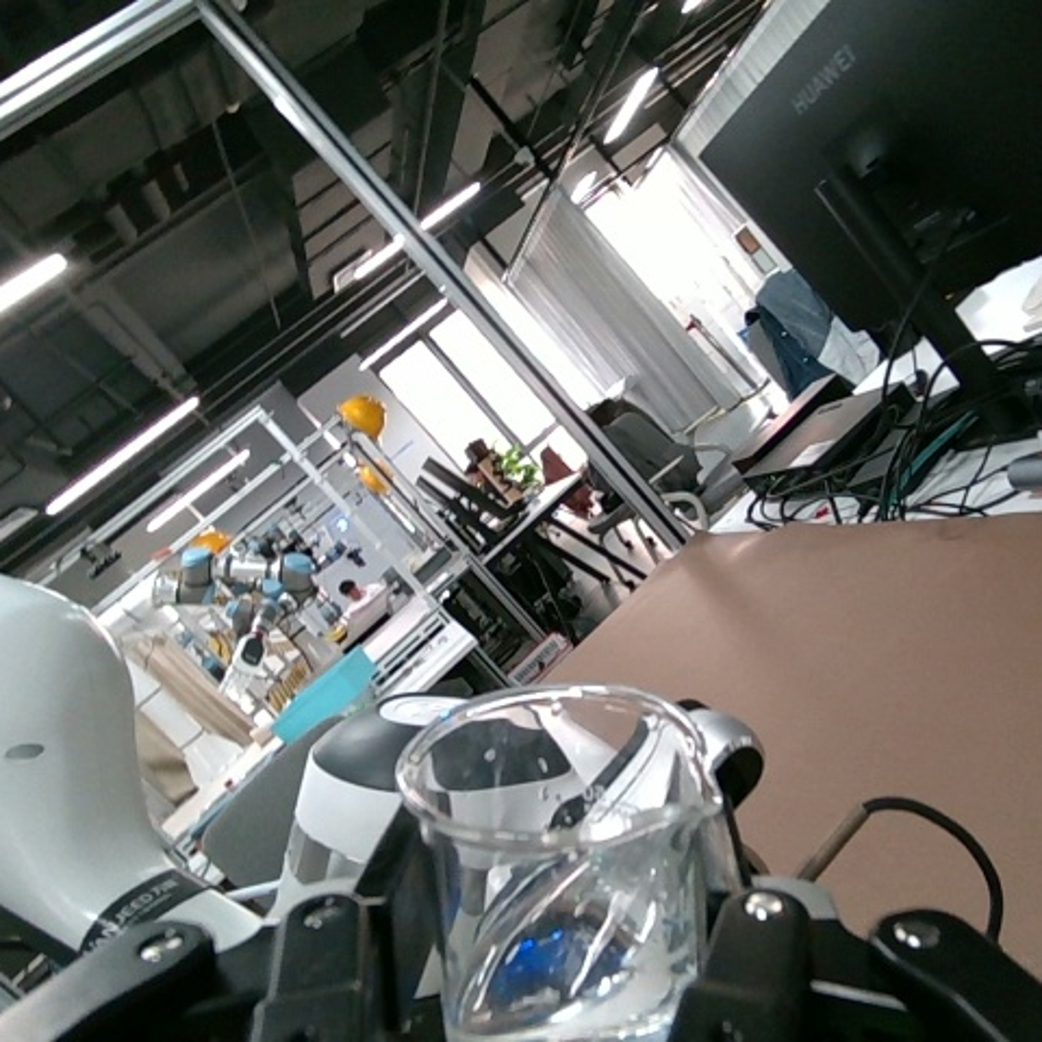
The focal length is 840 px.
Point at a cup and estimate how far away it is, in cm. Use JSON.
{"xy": [563, 802], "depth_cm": 16.5}
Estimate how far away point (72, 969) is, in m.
0.102
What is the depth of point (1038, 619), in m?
0.573
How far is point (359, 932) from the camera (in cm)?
11.0
